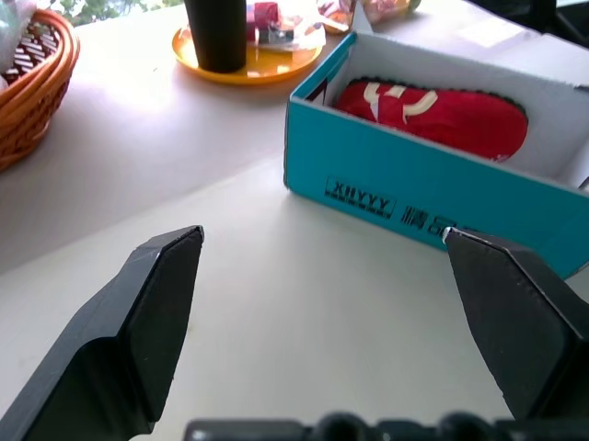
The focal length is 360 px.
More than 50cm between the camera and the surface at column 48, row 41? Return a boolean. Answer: false
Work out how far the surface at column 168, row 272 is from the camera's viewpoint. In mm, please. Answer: approx. 78mm
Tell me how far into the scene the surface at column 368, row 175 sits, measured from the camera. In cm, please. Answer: approx. 23.9cm
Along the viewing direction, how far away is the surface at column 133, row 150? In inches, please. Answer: approx. 12.4in
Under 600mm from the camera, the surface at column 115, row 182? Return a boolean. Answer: true
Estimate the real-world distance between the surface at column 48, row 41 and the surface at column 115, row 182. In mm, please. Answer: approx. 177mm
